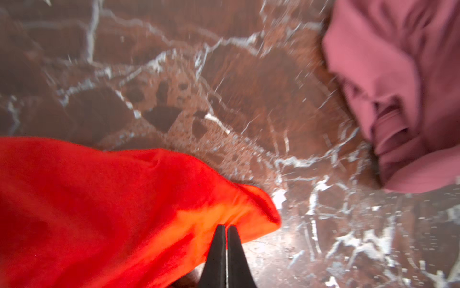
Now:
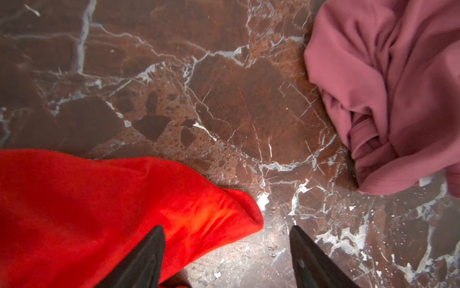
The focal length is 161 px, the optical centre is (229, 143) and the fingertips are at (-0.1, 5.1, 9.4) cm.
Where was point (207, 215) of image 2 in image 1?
[221, 211]
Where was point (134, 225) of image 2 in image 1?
[144, 221]
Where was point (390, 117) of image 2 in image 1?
[423, 106]
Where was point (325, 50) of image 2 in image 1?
[347, 35]
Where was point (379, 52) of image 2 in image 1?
[409, 35]
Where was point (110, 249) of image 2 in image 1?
[119, 246]
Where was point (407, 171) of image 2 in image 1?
[443, 167]
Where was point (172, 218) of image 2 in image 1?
[183, 214]
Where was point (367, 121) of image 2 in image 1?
[394, 112]
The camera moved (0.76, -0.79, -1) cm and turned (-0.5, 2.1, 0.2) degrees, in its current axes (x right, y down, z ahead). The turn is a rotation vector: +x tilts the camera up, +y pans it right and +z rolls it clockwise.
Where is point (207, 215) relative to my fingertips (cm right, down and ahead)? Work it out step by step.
In image 1: (221, 211)
Lens distortion: small
Without the rotation = (221, 211) rotated by (0.5, -2.1, -0.2) degrees = (215, 210)
Parallax in x = 215 - 207 = 8 px, too small to triangulate
Depth by eye ≈ 14.4 cm
Right of the camera ≈ -1.9 cm
Down from the camera ≈ 6.0 cm
From the fingertips = (right, down, depth) - fingertips = (-1.9, 6.0, 14.4) - (-0.1, 5.1, 9.4) = (-1.8, 0.9, 5.0) cm
Between the fingers? no
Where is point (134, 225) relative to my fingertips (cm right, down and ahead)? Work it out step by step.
In image 1: (144, 221)
Lens distortion: small
Without the rotation = (144, 221) rotated by (0.5, -2.1, -0.2) degrees = (137, 221)
Parallax in y = 221 - 225 = -4 px, too small to triangulate
Depth by eye ≈ 12.6 cm
Right of the camera ≈ -7.4 cm
Down from the camera ≈ 6.0 cm
From the fingertips = (right, down, depth) - fingertips = (-7.4, 6.0, 12.6) - (-0.1, 5.1, 9.4) = (-7.3, 0.9, 3.2) cm
Between the fingers? no
